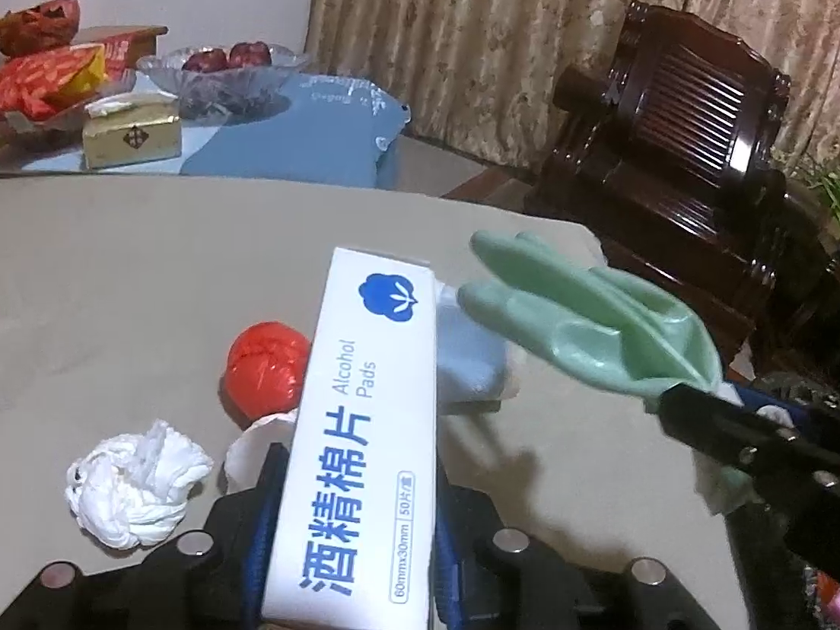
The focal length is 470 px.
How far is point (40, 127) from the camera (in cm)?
43.3
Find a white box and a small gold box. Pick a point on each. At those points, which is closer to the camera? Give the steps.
White box: at (357, 514), depth ≈ 8.6 cm
Small gold box: at (124, 126), depth ≈ 44.3 cm
Compare the depths: 8.6 < 44.3
Answer: white box
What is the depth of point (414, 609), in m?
0.074
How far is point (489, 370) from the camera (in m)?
0.259
